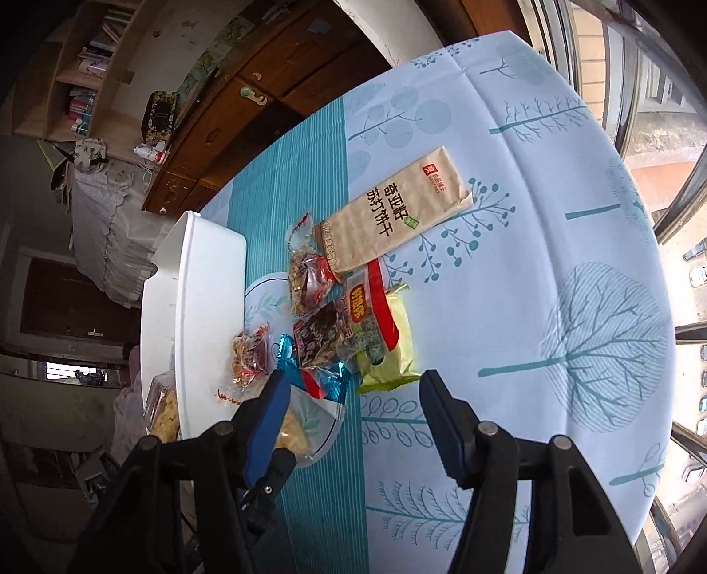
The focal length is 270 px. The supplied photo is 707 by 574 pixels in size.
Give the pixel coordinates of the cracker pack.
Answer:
(394, 216)

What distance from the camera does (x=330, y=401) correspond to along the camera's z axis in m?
0.19

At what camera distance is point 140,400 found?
0.85 metres

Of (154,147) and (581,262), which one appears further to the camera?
(154,147)

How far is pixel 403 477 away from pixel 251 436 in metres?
0.14

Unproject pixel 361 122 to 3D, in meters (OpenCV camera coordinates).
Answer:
(0.007, -0.168, 0.240)

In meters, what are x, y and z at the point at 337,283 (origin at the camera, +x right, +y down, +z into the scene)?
(-0.012, -0.003, 0.205)

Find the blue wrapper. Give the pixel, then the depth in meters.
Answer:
(318, 375), 0.176 meters

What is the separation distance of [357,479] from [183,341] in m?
0.20

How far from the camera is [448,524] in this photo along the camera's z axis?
12.6 centimetres

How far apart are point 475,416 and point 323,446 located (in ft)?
0.55

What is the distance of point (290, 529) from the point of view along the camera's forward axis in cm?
20.5

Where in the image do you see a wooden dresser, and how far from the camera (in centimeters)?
(265, 100), 62.3 centimeters

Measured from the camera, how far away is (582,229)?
0.382 ft

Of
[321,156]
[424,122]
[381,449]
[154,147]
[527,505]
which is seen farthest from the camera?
[154,147]

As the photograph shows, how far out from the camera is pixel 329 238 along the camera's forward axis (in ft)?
0.70

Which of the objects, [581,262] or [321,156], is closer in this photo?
[581,262]

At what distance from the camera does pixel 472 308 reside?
153 millimetres

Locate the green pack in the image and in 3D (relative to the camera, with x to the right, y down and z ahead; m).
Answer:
(404, 359), at (0.031, 0.044, 0.159)

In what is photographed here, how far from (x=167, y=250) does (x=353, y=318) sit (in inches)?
13.48

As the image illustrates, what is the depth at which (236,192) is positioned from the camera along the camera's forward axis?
1.230 feet
